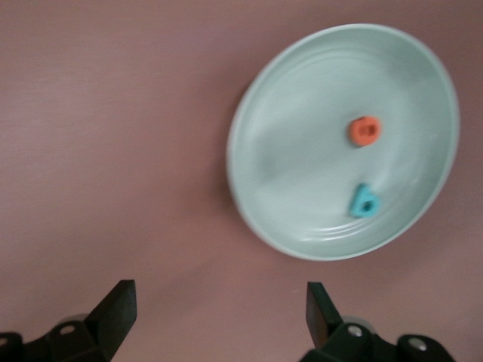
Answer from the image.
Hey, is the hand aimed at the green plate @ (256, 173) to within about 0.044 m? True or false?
False.

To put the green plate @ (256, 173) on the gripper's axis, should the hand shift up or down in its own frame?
Up.

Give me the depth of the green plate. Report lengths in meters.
~0.252 m.

